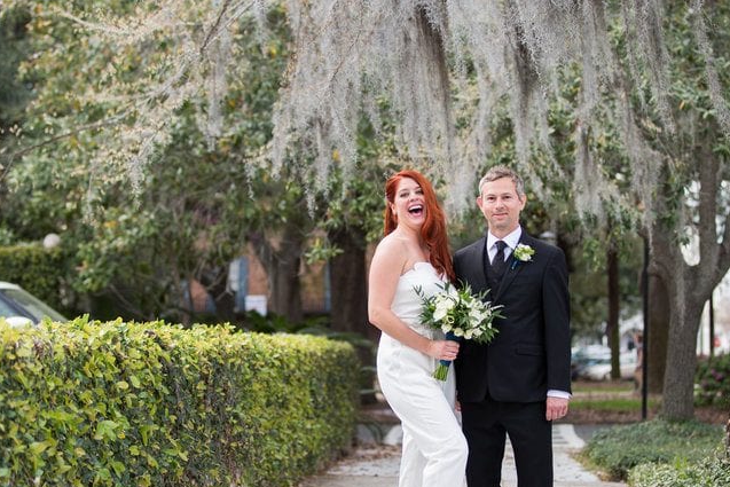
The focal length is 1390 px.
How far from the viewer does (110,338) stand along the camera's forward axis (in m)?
6.26

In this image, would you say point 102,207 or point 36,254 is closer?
point 102,207

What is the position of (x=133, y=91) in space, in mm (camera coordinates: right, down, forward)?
(-2871, -1888, 17327)

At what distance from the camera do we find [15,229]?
29344 mm

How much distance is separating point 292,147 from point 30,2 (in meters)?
10.2

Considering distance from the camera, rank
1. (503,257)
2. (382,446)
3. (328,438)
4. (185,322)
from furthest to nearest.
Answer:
(185,322), (382,446), (328,438), (503,257)

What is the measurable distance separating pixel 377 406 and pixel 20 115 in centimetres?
897

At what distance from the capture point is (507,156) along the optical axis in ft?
52.3

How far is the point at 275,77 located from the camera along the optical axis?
17.6 metres

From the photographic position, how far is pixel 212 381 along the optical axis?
309 inches

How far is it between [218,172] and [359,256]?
6.63 meters

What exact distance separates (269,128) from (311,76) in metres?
6.51

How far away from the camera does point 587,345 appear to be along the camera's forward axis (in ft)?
254

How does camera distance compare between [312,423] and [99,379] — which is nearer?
[99,379]

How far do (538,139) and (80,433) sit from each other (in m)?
7.74

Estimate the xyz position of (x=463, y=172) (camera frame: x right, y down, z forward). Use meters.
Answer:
(0.93, -0.67, 13.13)

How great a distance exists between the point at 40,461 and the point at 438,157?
23.0 ft

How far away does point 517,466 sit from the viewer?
692 centimetres

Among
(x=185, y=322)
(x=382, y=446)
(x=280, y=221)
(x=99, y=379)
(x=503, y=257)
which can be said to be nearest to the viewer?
(x=99, y=379)

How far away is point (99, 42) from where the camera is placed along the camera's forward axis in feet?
55.9

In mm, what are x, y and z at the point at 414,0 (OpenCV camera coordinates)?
(371, -1825, 10507)

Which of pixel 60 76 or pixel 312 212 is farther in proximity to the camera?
pixel 60 76

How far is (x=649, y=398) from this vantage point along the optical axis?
30.4m
